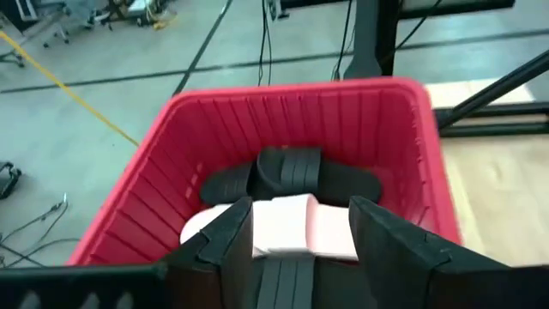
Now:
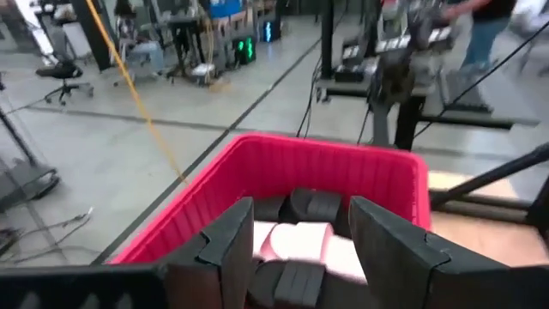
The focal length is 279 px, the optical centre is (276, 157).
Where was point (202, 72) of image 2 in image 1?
[140, 9]
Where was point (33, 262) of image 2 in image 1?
[24, 263]
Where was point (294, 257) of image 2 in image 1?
[276, 249]
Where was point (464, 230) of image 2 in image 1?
[477, 156]
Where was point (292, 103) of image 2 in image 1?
[252, 24]
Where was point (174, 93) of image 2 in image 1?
[116, 41]
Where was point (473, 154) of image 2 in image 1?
[458, 40]
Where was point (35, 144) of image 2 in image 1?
out of view
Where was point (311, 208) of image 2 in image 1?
[285, 174]
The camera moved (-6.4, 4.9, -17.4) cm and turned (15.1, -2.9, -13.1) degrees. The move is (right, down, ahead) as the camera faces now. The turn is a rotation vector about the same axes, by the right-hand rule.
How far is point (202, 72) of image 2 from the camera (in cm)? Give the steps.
Match in image 1: (140, 9)
Lens distortion: small
With the camera's turn undone = (140, 9) rotated by (-15.1, 2.9, 13.1) degrees = (194, 73)
Disparity in x = 194 − 202 = -8 px, too small to triangulate
Depth ≈ 421.9 cm
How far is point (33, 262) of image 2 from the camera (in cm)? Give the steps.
Match in image 1: (24, 263)
Lens distortion: small
With the camera's turn undone = (24, 263) rotated by (-15.1, 2.9, 13.1) degrees = (-5, 283)
Disparity in x = -5 − 33 = -38 px
Pixels from centre = -5 − 276 = -281 px
Depth = (focal length × move right − pixels from centre × move ahead) ÷ disparity = (279 × (-6.4) − (-281) × (-17.4)) ÷ (-38) = (-1785.6 − 4889.4) ÷ (-38) = -6675 ÷ (-38) = 175.7 cm
